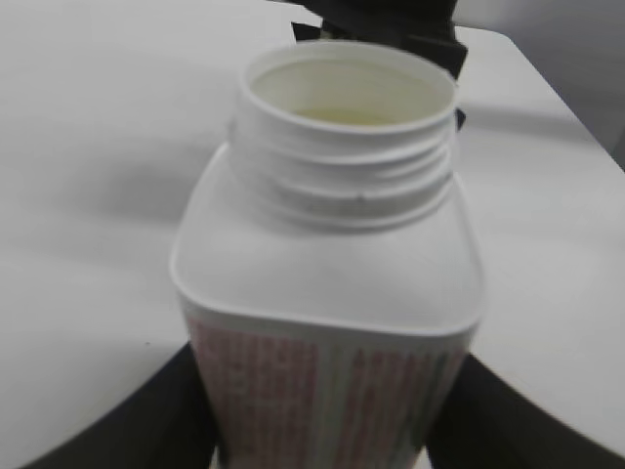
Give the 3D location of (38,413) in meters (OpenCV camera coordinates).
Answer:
(-0.086, 0.059, 0.149)

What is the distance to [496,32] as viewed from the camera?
20.90 inches

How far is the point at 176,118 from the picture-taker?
0.29m

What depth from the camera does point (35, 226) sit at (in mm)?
210

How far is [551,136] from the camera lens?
342 millimetres

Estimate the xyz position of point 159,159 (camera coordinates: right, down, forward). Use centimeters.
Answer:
(-8.4, -3.3, 25.8)

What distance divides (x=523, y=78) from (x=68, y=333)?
407mm

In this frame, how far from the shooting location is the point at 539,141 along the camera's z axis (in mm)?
333

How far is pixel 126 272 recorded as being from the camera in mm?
196

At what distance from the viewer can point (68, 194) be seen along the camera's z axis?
22.8cm

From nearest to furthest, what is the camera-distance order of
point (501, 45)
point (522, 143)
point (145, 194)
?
1. point (145, 194)
2. point (522, 143)
3. point (501, 45)

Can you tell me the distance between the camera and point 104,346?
0.17 meters

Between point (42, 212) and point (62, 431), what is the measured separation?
0.355 ft

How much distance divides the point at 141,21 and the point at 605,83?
51.2 centimetres

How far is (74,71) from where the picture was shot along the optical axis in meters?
0.32

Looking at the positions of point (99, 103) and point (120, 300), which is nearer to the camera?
point (120, 300)

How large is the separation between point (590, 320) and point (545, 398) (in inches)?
2.06

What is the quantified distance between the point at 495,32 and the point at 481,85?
174 millimetres

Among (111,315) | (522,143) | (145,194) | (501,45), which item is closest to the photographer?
(111,315)

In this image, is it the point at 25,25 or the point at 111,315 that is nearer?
the point at 111,315

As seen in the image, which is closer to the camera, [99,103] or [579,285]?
[579,285]

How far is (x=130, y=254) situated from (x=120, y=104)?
134 mm

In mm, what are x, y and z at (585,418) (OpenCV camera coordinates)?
(94, 69, 168)
